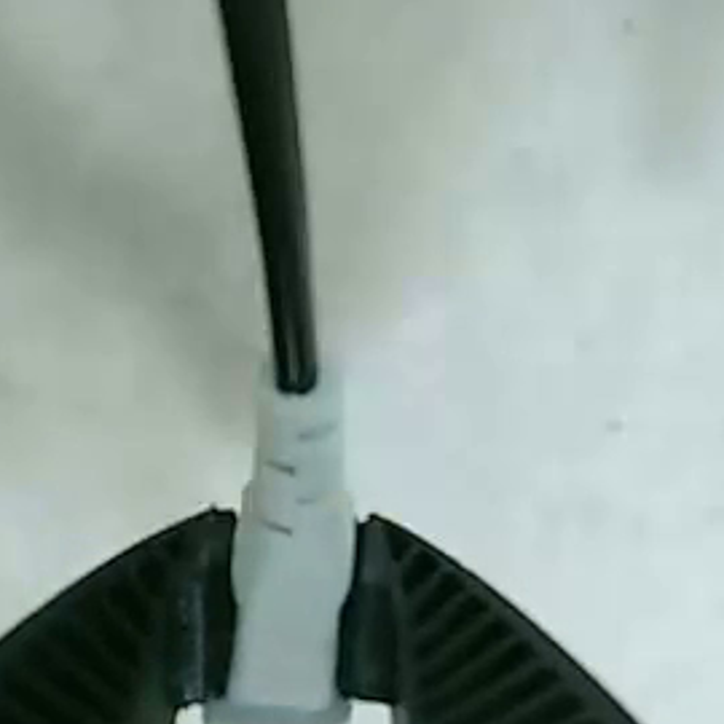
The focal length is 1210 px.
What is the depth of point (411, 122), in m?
0.106
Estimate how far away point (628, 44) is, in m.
0.097
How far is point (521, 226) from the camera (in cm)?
11.3
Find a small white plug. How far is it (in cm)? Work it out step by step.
Position in the image: (282, 711)
Opposite edges: (232, 576), (350, 581)
Size in pixels = sqrt((350 - 232)^2 + (581 - 576)^2) = 118 px
Physical size: about 1.2 cm
Depth = focal length * physical size / size in pixels = 1210 * 1.2 / 118 = 12.3 cm
